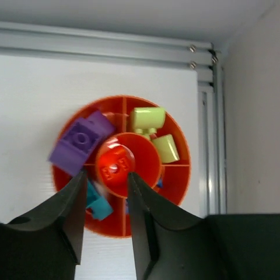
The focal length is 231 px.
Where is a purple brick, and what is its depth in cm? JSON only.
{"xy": [79, 143], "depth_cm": 22.3}
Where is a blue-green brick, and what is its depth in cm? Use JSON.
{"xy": [96, 203], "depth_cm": 25.2}
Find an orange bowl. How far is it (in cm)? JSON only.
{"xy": [180, 175], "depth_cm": 26.3}
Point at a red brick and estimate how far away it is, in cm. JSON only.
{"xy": [115, 164], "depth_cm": 28.0}
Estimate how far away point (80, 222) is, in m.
0.107
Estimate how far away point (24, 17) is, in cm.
34.5
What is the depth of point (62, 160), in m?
0.216
